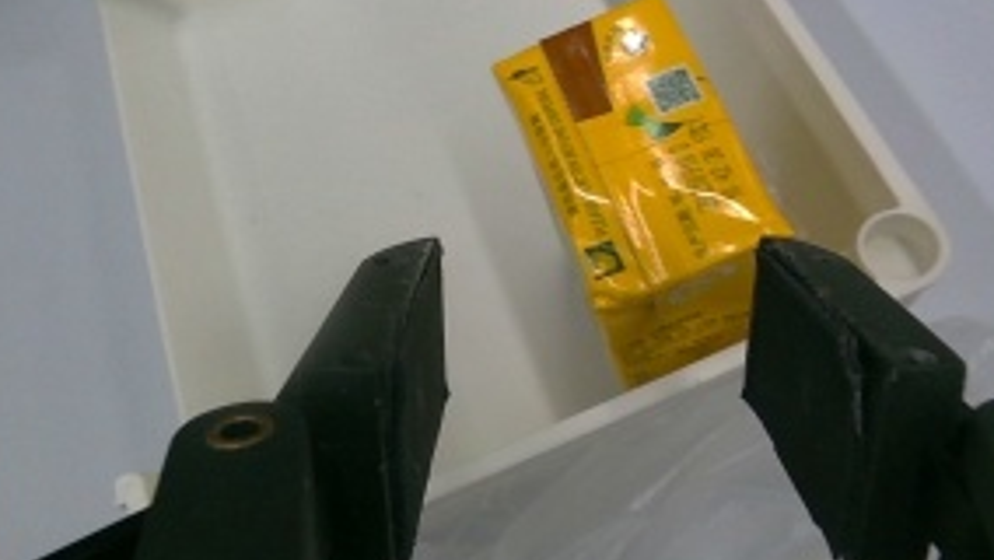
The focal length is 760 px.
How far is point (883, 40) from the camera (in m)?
0.269
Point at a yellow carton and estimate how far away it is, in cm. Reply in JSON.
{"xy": [666, 215], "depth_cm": 14.3}
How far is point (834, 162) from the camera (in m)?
0.186
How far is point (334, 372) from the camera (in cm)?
7.3
